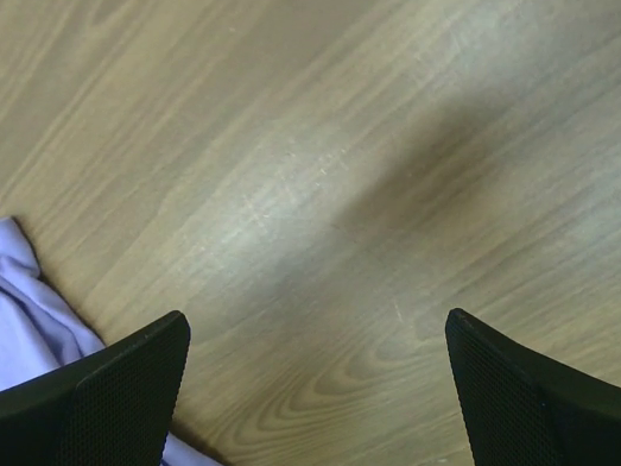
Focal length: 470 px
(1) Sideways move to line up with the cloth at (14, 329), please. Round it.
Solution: Left by 0.17 m.
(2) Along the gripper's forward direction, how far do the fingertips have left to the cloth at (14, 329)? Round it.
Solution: 0.06 m.
